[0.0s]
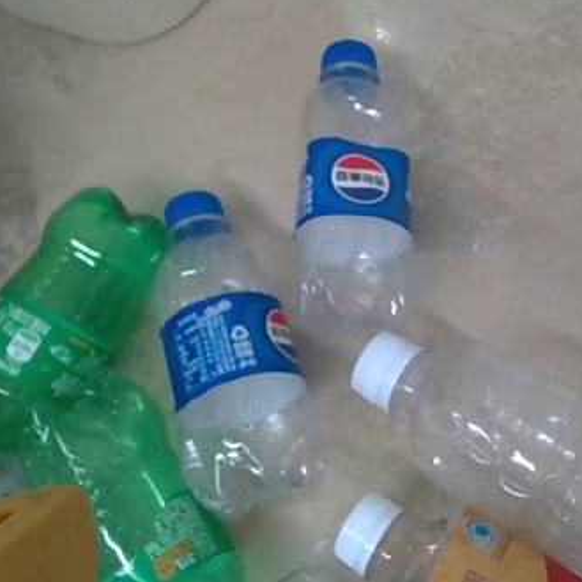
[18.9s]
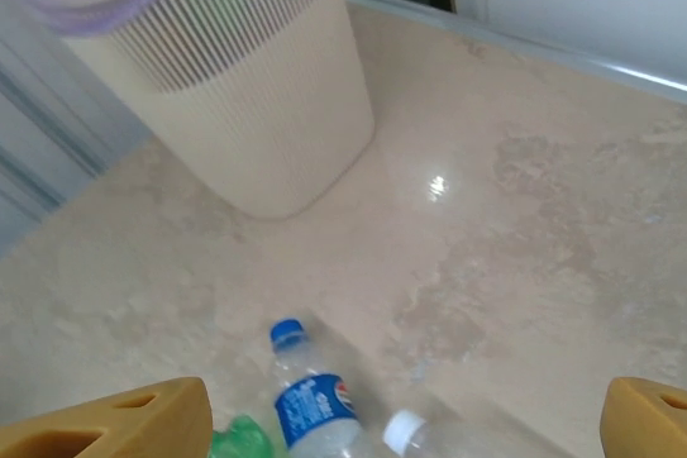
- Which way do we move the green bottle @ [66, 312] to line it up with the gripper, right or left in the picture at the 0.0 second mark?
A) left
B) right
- B) right
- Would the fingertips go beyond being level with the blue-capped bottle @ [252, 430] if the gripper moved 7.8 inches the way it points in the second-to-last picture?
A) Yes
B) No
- A) Yes
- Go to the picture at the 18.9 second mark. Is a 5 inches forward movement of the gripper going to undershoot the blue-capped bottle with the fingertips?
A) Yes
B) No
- A) Yes
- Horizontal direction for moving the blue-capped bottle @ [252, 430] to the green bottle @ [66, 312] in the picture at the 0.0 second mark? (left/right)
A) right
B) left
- B) left
